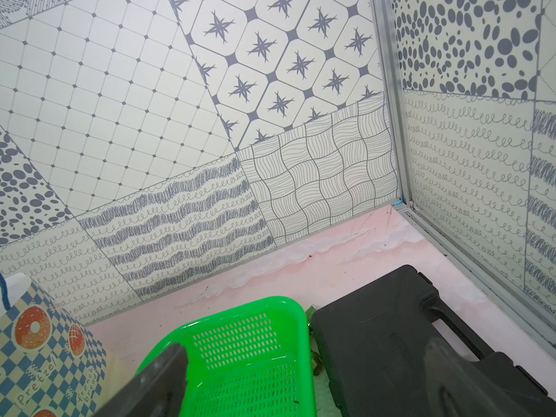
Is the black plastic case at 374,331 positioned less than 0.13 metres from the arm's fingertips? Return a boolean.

false

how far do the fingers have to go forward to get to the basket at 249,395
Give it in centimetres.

16.5 centimetres

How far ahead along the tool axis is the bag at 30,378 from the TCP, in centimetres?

10.5 centimetres

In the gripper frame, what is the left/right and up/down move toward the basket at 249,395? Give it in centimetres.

8.3 centimetres to the left, then 32.4 centimetres down

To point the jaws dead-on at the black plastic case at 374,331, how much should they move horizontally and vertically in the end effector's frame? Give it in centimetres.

9.6 centimetres to the right, then 20.2 centimetres down

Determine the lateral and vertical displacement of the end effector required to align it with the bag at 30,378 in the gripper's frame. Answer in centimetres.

29.9 centimetres to the left, then 19.0 centimetres down

